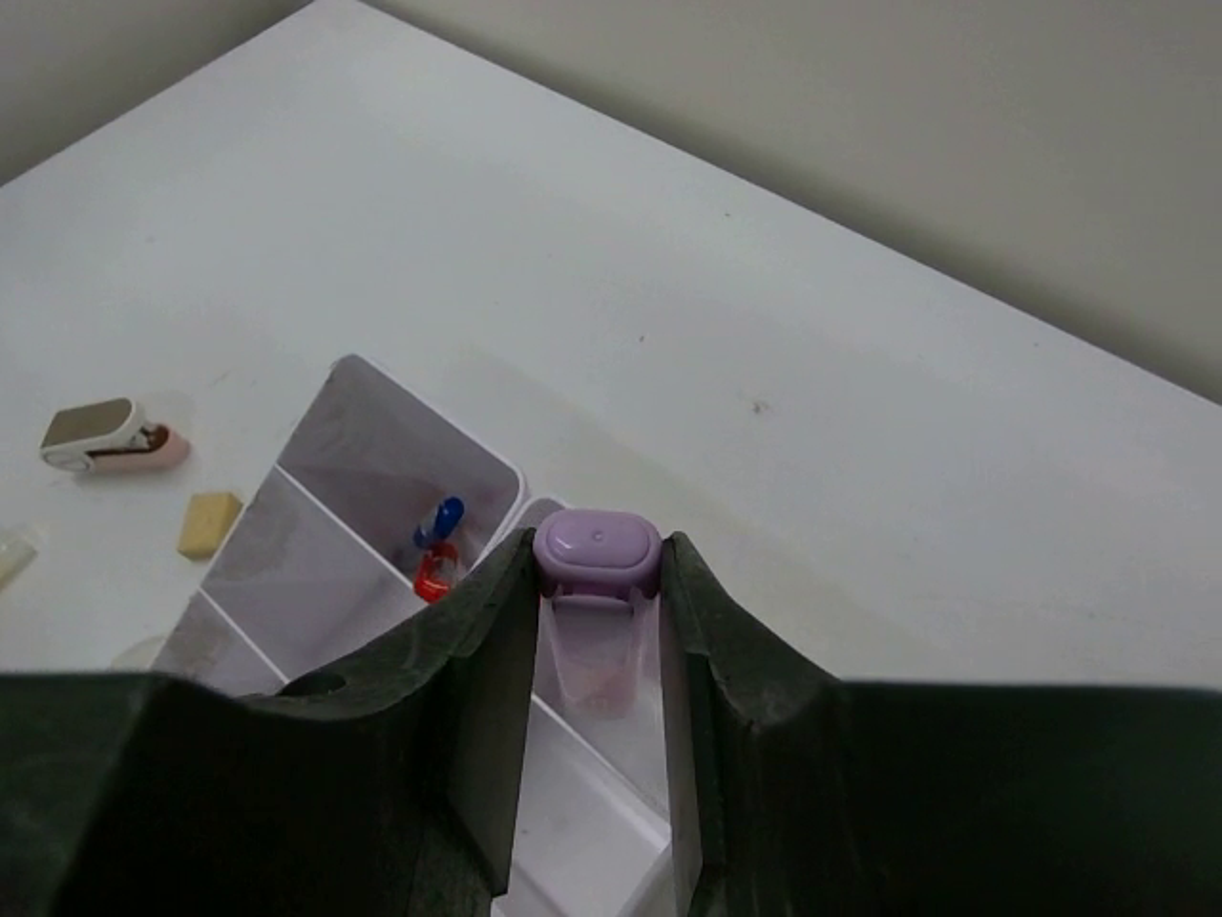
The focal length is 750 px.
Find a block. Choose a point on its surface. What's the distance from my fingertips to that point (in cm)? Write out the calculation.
Where the fingertips would meet: at (598, 549), depth: about 14.9 cm
Block: at (210, 520), depth: about 38.4 cm
Ahead = object depth - fingertip depth = 38.4 - 14.9 = 23.5 cm
Right of the fingertips: about -20.9 cm
Down from the fingertips: about 1.6 cm
Straight-line distance = sqrt(ahead^2 + right^2 + down^2) = sqrt(23.5^2 + (-20.9)^2 + 1.6^2) = 31.5 cm
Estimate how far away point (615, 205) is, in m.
0.497
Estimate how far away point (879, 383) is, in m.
0.407
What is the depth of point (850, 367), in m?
0.414
